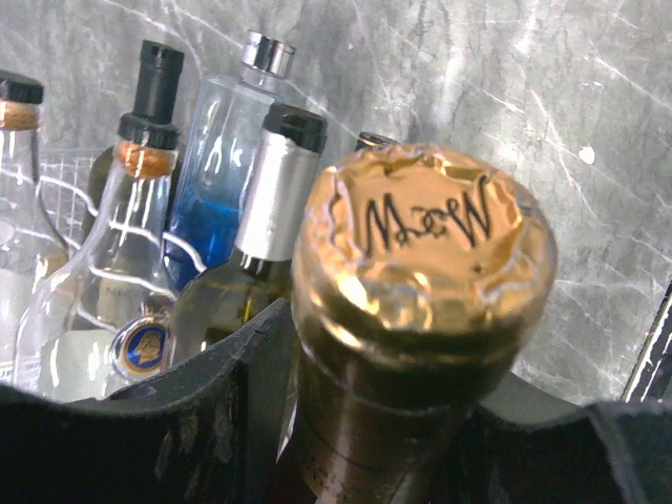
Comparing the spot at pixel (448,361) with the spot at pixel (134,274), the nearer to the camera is the spot at pixel (448,361).
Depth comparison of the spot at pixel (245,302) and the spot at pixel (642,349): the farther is the spot at pixel (642,349).
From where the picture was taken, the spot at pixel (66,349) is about 261 mm away.
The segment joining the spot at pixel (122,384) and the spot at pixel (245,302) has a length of 95 mm.
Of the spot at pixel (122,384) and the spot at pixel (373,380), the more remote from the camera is the spot at pixel (122,384).
